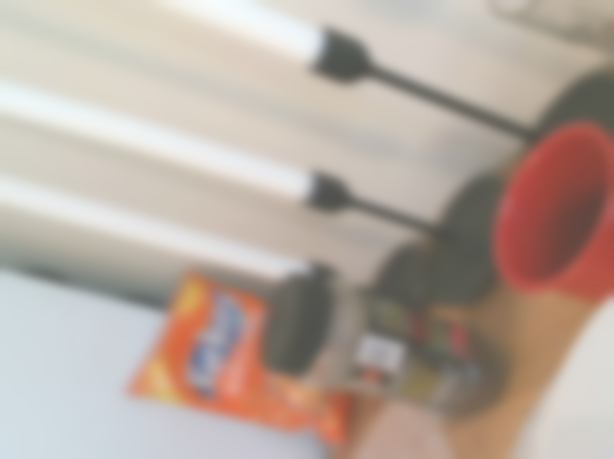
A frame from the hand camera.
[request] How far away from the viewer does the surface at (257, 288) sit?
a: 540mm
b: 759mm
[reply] b: 759mm
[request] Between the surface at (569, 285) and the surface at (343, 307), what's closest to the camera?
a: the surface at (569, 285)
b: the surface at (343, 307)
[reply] a: the surface at (569, 285)
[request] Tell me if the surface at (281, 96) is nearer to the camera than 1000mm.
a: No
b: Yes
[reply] b: Yes
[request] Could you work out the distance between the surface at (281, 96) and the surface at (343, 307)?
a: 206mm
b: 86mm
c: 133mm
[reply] a: 206mm
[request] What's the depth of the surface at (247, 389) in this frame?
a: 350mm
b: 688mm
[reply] b: 688mm
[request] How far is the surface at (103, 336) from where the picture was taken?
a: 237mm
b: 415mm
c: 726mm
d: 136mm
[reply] c: 726mm
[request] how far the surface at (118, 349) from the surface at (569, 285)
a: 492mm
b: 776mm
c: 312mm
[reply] a: 492mm
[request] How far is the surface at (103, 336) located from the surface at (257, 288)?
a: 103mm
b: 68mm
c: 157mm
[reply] c: 157mm
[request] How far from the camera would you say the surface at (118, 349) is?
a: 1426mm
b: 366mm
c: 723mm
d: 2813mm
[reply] c: 723mm
